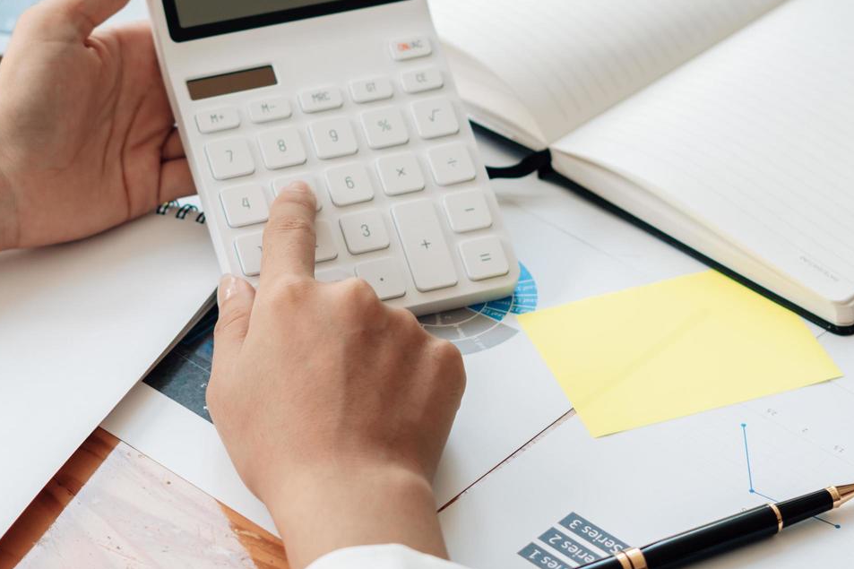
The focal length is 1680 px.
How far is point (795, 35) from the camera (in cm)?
69.2
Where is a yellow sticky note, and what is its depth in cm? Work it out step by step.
Location: (675, 349)
Opposite edges: (543, 355), (819, 344)
Span in pixels = √((819 − 543)² + (355 − 344)²) = 276 px
Actual span ≈ 9.8 cm
Depth = focal length × actual span / span in pixels = 1680 × 9.8 / 276 = 59.7 cm
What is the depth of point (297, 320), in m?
0.559
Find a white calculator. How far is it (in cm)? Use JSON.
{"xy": [328, 109], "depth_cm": 63.3}
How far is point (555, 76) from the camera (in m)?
0.660
